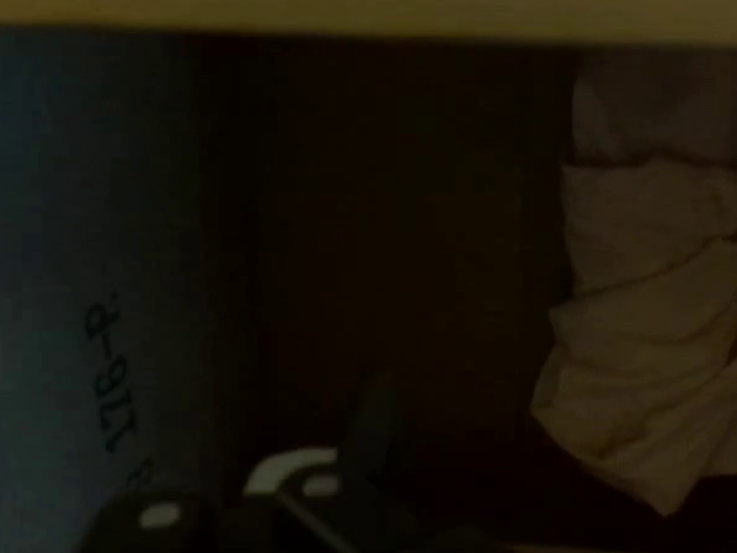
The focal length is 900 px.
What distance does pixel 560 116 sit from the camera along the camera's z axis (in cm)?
47.2

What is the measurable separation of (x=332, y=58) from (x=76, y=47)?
6.27 inches

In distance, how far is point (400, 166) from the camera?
0.50m

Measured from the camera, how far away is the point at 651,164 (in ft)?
1.43

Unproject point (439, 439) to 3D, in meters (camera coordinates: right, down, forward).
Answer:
(0.046, 0.103, 0.574)

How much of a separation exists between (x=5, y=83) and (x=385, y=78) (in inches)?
8.30

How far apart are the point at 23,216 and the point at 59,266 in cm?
3.0

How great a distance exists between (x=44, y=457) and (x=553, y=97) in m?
0.29

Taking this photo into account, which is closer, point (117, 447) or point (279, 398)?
point (117, 447)

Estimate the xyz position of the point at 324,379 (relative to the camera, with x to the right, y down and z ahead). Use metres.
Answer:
(-0.027, 0.065, 0.578)

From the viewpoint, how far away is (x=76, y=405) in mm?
392

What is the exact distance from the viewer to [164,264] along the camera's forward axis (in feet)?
1.46

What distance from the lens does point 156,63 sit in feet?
1.39

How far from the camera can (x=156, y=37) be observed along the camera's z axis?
1.386 feet

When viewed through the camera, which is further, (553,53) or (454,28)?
(553,53)

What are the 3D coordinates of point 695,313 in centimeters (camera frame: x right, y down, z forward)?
(17.3, 2.0, 46.0)

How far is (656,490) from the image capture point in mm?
530

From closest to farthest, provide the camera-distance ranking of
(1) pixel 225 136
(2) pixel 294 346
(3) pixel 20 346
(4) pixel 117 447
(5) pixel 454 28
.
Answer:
(5) pixel 454 28 < (3) pixel 20 346 < (4) pixel 117 447 < (1) pixel 225 136 < (2) pixel 294 346

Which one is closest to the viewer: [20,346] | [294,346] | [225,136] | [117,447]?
[20,346]

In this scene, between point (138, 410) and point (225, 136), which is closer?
point (138, 410)

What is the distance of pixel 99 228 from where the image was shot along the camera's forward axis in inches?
15.49

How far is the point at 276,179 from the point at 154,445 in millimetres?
164

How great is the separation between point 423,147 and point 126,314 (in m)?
0.18
